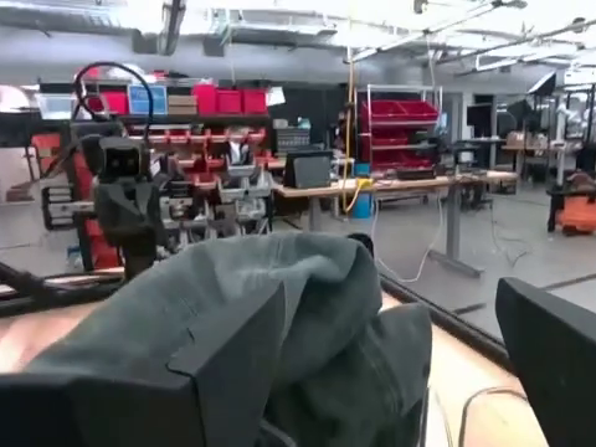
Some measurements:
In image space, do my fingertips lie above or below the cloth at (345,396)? above
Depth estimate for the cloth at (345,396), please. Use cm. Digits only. 20.9
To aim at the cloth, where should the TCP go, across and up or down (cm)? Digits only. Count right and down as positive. (-1.2, +10.1)
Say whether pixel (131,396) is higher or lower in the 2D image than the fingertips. lower
